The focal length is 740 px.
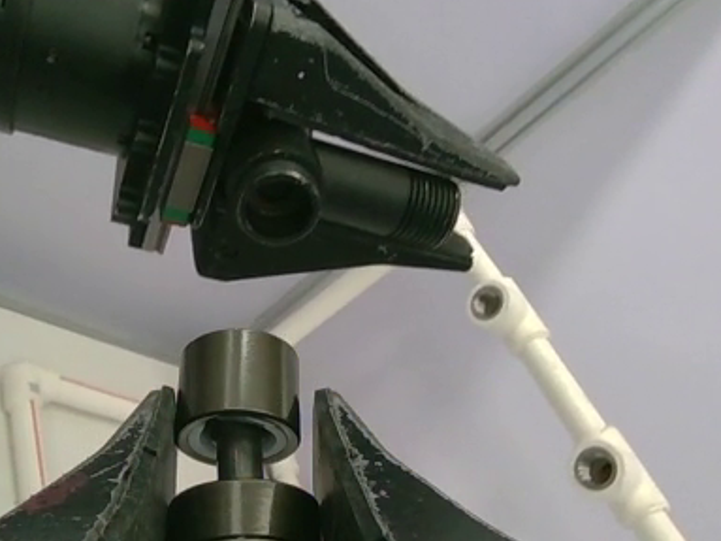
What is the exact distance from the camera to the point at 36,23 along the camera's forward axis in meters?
0.179

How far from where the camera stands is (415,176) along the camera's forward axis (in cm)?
20.0

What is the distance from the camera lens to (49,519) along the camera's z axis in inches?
3.00

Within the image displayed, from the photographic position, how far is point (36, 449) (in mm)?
589

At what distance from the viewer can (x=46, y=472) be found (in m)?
0.610

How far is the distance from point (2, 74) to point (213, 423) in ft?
0.381

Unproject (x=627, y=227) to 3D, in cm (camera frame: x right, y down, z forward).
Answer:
(27.6, -4.4, 81.0)

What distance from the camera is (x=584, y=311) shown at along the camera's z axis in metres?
0.803

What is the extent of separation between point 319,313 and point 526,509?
0.293m

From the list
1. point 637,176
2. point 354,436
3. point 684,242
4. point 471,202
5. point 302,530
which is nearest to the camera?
point 302,530

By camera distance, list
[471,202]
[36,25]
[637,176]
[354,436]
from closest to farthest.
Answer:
[354,436], [36,25], [637,176], [471,202]

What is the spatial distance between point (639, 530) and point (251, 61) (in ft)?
1.450

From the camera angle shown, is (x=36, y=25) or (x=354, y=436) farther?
(x=36, y=25)

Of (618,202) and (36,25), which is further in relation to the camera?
(618,202)

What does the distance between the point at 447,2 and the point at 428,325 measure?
36.0 centimetres

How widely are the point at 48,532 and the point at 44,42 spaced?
0.146 metres

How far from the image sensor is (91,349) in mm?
776

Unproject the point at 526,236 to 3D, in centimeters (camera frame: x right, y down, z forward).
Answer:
(18.5, -3.7, 86.8)

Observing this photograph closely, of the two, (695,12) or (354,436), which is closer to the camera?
(354,436)

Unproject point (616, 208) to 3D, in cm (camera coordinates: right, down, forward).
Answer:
(26.8, -6.5, 82.3)

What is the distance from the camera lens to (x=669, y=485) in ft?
2.304

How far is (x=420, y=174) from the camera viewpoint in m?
0.201

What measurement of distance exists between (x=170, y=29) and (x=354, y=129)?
0.170ft
